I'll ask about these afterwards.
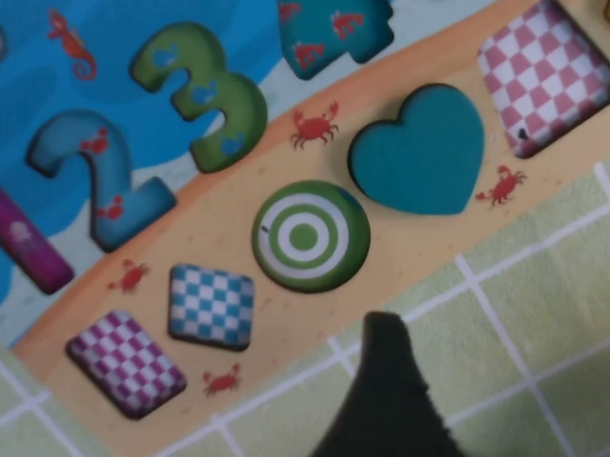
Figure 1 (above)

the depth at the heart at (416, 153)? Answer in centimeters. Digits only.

16.6

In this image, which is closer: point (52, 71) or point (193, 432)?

point (52, 71)

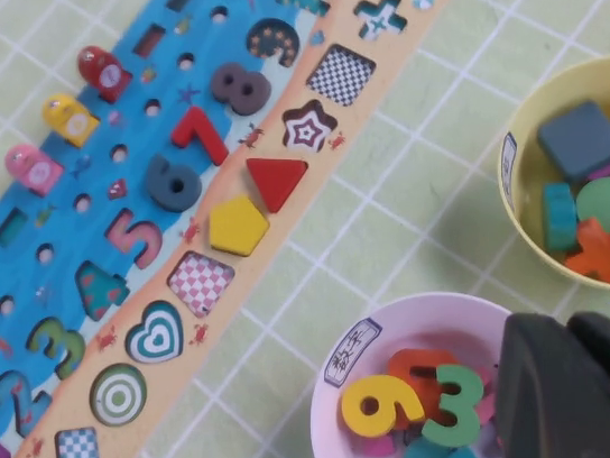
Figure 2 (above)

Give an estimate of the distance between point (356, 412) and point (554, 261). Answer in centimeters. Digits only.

11.8

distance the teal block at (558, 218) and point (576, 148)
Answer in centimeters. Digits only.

3.8

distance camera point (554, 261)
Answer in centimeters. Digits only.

31.6

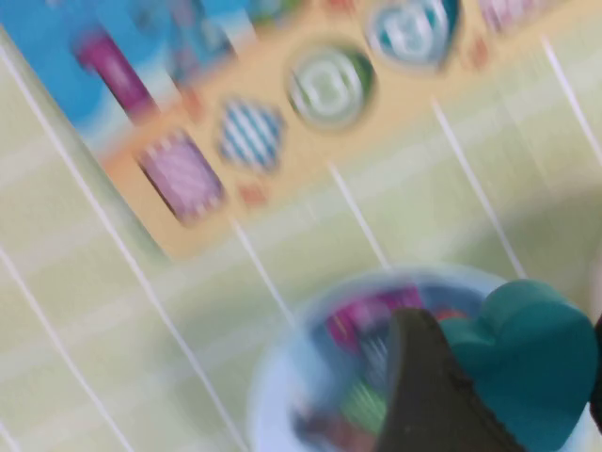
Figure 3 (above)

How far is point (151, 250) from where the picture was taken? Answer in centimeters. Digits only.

24.9

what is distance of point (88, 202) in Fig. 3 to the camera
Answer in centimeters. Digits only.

24.7

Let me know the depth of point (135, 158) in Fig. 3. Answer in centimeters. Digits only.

23.9

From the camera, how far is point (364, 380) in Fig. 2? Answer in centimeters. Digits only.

33.9

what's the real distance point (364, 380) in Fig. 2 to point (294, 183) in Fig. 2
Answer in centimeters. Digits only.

12.5

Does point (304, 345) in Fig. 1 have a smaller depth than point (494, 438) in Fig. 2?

yes

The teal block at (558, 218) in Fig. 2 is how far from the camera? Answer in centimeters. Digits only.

33.7

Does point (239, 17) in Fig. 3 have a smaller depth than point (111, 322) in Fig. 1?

no

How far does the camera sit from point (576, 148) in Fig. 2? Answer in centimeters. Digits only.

34.5

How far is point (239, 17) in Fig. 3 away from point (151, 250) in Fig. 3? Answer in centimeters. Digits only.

10.4

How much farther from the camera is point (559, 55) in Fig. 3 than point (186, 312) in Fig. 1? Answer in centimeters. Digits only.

4.1

